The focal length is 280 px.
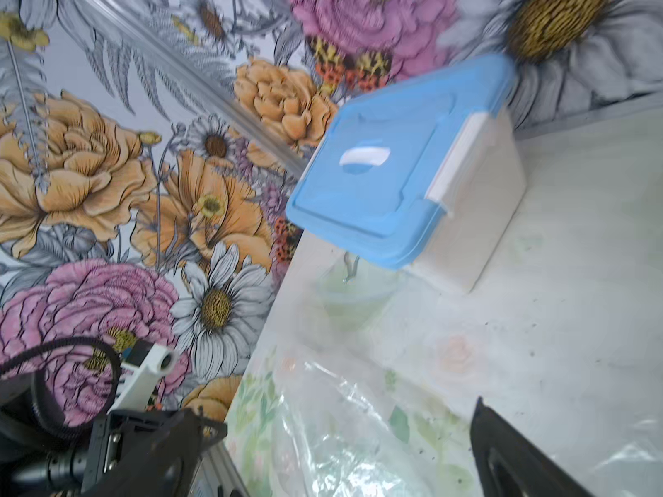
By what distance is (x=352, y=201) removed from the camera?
380 mm

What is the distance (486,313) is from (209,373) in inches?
26.38

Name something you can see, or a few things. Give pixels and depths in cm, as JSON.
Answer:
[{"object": "blue lid", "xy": [410, 172], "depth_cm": 31.9}]

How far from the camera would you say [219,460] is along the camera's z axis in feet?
2.091

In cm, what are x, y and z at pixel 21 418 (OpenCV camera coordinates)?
(-30.8, 15.7, 27.4)

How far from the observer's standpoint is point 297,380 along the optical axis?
57.4 centimetres

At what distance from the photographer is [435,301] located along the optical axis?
425 millimetres

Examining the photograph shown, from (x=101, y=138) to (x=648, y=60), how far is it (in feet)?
2.900

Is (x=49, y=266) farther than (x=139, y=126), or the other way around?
(x=139, y=126)

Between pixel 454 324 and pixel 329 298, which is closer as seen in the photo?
pixel 454 324

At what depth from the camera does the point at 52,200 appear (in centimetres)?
54.4

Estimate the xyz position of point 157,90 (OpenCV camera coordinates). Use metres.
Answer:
(-0.387, -0.328, 0.641)

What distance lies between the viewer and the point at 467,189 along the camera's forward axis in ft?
1.028

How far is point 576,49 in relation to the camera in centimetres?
35.2

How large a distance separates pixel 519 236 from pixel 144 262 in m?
0.725

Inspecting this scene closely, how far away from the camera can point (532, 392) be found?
0.965 ft

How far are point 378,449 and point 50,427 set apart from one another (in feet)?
1.259

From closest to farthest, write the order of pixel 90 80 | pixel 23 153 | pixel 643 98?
pixel 643 98, pixel 23 153, pixel 90 80
